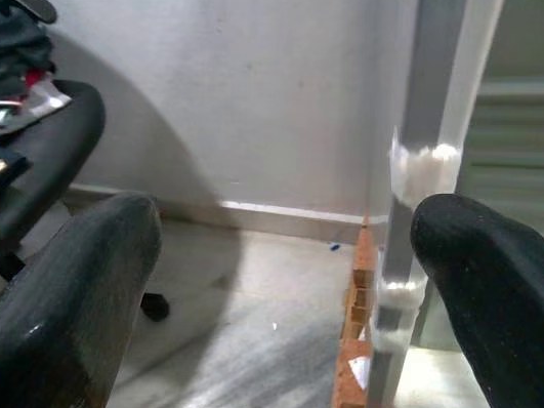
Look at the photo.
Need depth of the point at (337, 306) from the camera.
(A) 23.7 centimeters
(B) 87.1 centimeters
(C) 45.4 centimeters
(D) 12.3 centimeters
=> (B)
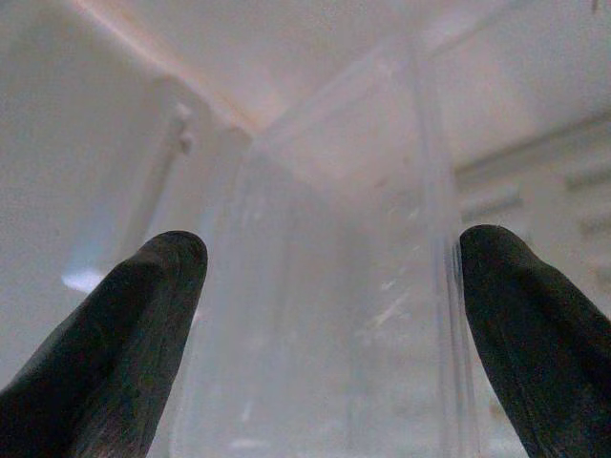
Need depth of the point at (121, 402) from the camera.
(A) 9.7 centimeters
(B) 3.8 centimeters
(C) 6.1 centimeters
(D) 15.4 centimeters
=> (C)
